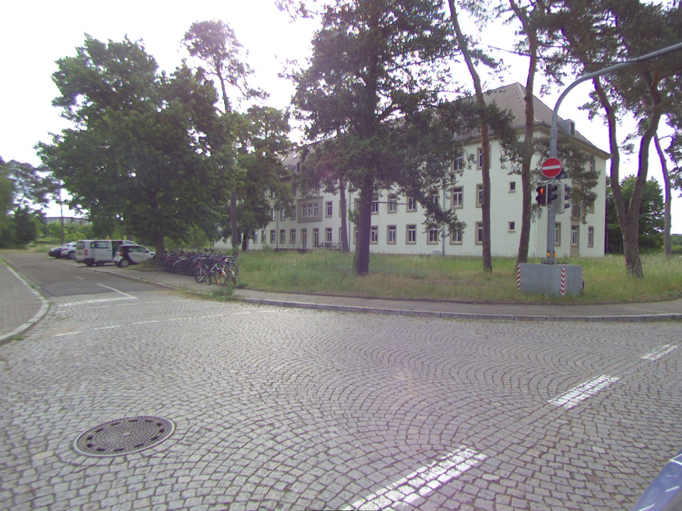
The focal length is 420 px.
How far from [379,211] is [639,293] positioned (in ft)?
125

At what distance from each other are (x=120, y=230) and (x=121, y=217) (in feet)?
12.0

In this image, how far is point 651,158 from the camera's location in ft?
56.2

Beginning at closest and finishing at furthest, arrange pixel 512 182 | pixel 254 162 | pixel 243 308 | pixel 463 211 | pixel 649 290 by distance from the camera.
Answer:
1. pixel 243 308
2. pixel 649 290
3. pixel 512 182
4. pixel 463 211
5. pixel 254 162

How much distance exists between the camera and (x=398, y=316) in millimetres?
9596

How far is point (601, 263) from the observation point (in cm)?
2180

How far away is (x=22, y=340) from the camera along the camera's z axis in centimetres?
719

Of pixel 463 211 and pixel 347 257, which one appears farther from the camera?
pixel 463 211

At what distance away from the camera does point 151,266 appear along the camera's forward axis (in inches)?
987

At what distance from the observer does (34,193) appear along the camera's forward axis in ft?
237

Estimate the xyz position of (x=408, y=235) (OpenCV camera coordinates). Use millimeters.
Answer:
(7541, -2191, 47474)

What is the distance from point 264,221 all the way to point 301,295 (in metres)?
49.4

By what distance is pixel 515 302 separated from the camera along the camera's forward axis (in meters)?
11.7

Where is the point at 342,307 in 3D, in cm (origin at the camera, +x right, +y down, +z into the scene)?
(4, 129, 1087)

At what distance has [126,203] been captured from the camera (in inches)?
974

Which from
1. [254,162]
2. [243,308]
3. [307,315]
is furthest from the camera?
[254,162]

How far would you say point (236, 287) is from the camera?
15.3 metres

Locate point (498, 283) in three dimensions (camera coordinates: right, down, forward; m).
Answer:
(5.82, 0.99, 15.61)

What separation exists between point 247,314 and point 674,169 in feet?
98.1

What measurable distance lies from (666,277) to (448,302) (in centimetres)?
1005

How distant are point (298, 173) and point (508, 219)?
30320 millimetres

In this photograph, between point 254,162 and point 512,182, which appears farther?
point 254,162

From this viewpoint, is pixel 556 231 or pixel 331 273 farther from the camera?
pixel 556 231
